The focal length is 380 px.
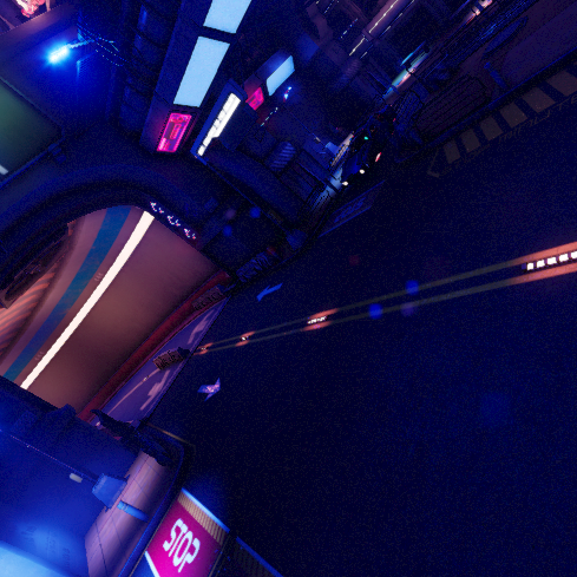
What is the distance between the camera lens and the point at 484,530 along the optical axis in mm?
4751

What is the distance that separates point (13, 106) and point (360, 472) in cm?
2297

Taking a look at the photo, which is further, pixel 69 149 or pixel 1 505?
pixel 69 149

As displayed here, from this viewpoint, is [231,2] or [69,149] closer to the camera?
[231,2]

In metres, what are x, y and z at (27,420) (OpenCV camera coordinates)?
(-11.33, 5.64, 17.70)

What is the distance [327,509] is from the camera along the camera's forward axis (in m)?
7.11

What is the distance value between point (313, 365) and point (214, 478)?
14.3 ft

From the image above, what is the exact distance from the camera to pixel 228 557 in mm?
8655

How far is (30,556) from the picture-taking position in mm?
12089

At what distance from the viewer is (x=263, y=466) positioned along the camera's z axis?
974 centimetres

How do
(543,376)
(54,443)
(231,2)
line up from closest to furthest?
(543,376) < (231,2) < (54,443)

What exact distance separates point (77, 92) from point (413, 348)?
1831cm

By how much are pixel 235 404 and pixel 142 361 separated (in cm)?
3290

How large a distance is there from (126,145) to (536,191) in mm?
21543

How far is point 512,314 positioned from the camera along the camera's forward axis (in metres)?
6.27

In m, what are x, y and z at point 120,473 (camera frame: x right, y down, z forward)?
(-7.62, 8.36, 18.60)

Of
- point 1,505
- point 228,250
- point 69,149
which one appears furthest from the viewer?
point 228,250

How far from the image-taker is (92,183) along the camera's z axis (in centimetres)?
2275

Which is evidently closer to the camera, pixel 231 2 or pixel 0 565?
pixel 0 565

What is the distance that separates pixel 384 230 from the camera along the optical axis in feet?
42.1

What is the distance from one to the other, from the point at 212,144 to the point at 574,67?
1700 cm

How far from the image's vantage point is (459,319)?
7.24 meters

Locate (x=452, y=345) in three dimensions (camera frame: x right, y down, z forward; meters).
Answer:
(3.06, 1.02, 6.98)
